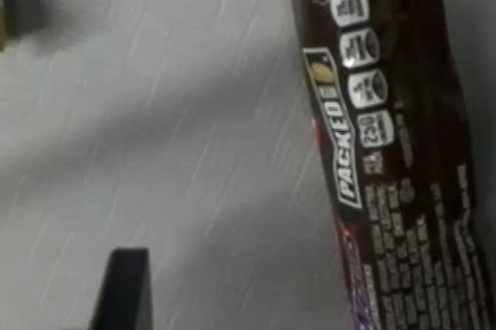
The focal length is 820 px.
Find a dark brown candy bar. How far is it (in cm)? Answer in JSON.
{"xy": [383, 81], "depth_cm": 17.0}
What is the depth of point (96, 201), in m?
0.21
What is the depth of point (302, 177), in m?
0.21
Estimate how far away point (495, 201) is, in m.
0.21
